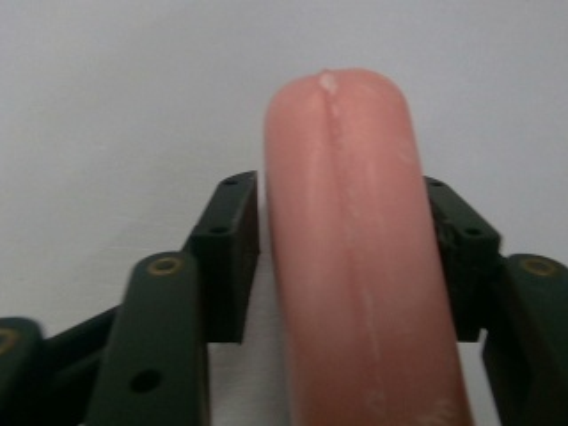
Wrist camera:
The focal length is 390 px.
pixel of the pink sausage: (350, 249)
